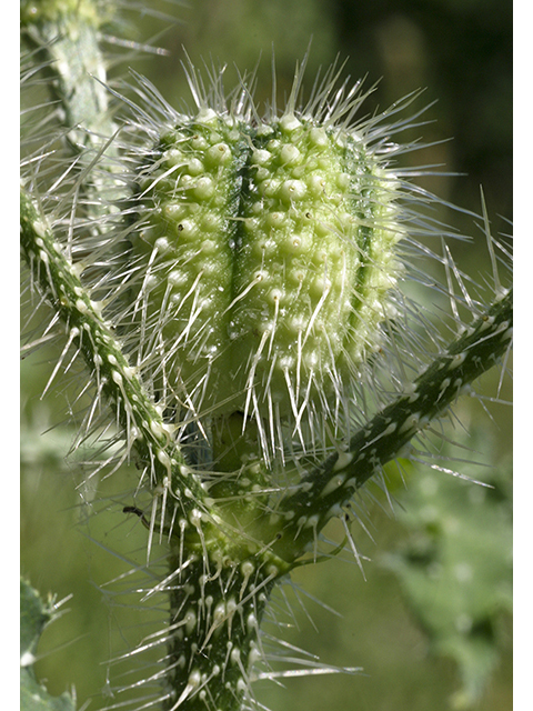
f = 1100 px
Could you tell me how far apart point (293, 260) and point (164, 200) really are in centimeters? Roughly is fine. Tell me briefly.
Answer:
Around 1cm, point to point.
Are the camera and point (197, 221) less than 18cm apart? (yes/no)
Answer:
Yes
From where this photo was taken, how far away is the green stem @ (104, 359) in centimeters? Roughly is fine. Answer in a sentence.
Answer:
Its depth is about 7cm.
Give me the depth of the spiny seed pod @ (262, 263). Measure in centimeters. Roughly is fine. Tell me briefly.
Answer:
Depth: 7cm.
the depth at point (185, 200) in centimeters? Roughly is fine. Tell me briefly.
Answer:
Depth: 7cm.
